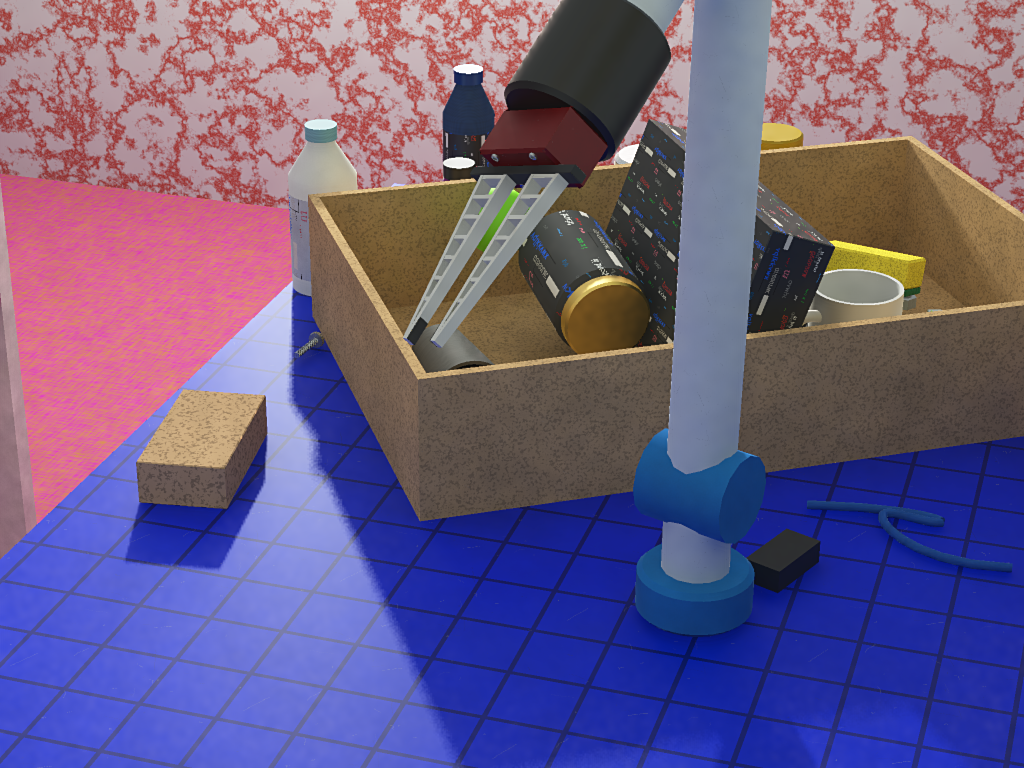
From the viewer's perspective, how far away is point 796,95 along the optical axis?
4.19m

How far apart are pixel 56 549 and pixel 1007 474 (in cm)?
74.4

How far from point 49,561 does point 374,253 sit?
50.5cm

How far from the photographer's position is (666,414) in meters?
1.61

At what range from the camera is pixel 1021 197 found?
13.579 feet

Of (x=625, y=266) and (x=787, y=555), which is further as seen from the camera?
(x=625, y=266)

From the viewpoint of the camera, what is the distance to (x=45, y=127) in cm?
475.9

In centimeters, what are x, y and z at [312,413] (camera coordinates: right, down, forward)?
(-16.8, 2.5, 175.2)

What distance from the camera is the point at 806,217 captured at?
2032 millimetres

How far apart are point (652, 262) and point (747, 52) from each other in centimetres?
50.8

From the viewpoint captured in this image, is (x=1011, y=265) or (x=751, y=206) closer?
(x=751, y=206)

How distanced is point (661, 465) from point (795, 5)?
2.85m

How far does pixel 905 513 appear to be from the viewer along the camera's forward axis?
159.1cm

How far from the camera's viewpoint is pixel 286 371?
182.5 cm

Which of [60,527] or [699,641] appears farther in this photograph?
[60,527]

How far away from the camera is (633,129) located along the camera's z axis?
4328 mm

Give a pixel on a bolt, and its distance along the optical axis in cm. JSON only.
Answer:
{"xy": [313, 342], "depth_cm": 185.9}

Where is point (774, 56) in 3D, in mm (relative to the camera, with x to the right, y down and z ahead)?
(525, -655, 4171)
